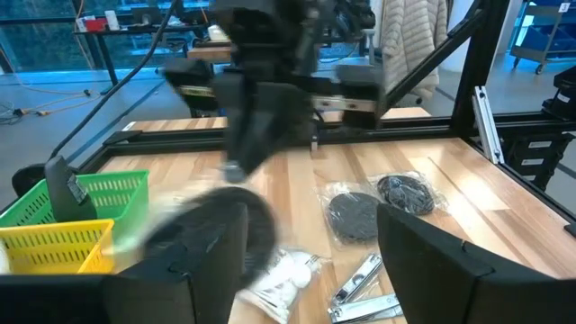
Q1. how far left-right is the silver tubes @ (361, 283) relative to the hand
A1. Right: 65 mm.

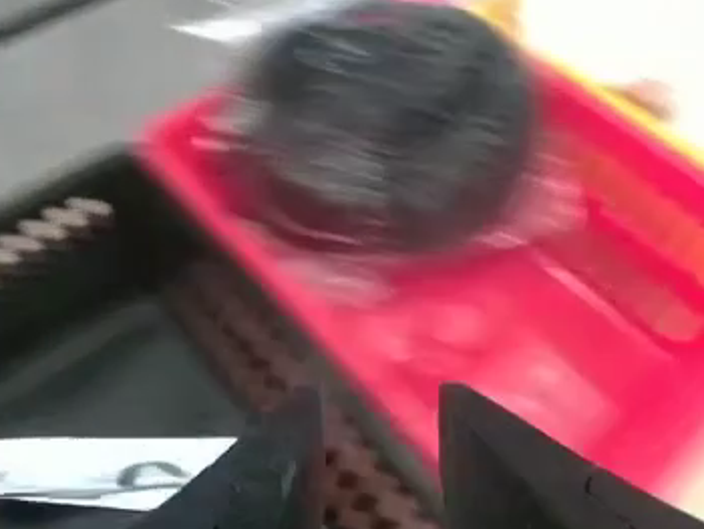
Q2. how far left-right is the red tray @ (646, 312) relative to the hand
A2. Right: 91 mm.

